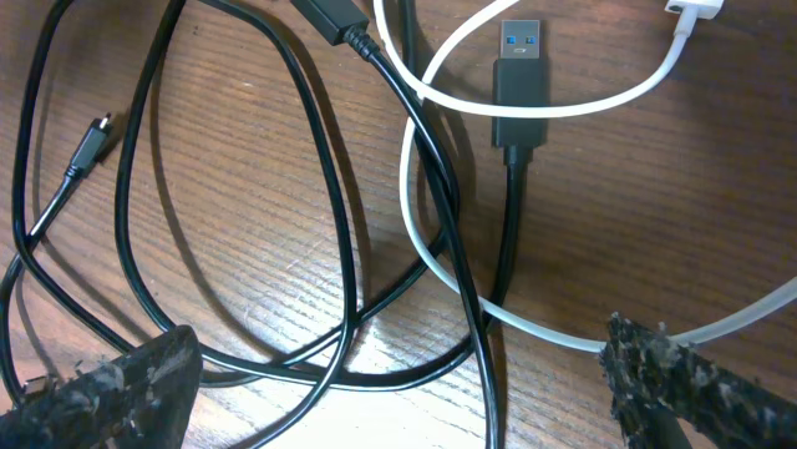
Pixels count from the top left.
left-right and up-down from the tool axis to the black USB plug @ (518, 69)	right by 39 mm and up by 62 mm
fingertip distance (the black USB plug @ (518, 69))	97 mm
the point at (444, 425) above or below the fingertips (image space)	below
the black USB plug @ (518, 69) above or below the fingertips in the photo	above
